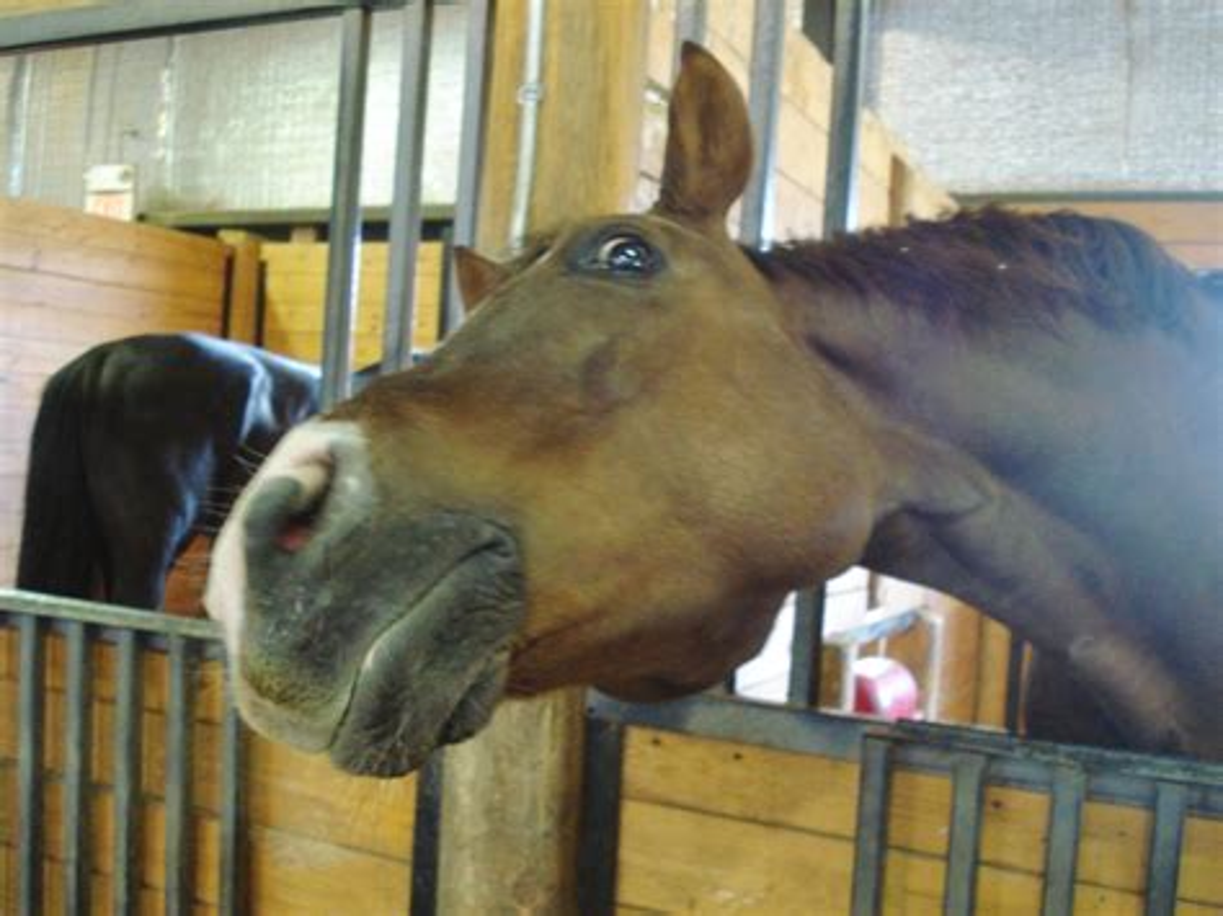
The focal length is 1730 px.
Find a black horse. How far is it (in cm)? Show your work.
Position in the image: (148, 458)
Edges: (19, 584), (259, 349)
Size in pixels = sqrt((259 - 19)^2 + (584 - 349)^2) = 336 px
True size: about 85.0 cm
Distance from the camera = focal length * true size / size in pixels = 1730 * 85.0 / 336 = 437.6 cm
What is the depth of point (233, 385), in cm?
452.1
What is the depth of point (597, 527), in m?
1.885
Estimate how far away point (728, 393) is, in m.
1.974
